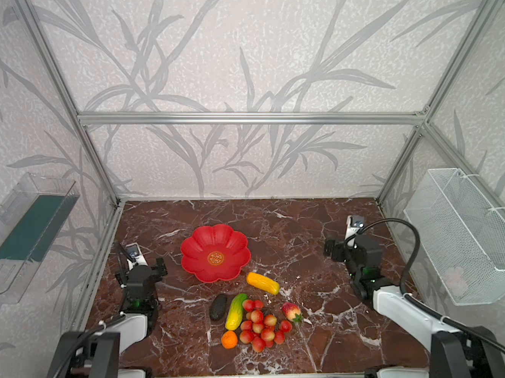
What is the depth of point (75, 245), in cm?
99.2
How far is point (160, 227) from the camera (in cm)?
114.1
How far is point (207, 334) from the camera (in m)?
0.868
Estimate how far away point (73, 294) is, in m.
0.973
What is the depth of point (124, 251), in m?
0.733
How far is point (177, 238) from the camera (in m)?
1.106
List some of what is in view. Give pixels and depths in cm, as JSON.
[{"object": "fake strawberry with green leaf", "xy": [292, 312], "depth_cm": 86.7}, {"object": "fake orange", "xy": [229, 339], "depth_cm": 81.6}]
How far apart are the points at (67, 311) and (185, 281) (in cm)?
40.1
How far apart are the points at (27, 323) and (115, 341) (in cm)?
49.4
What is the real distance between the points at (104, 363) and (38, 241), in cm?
35.3
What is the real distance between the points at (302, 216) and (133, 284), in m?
0.758
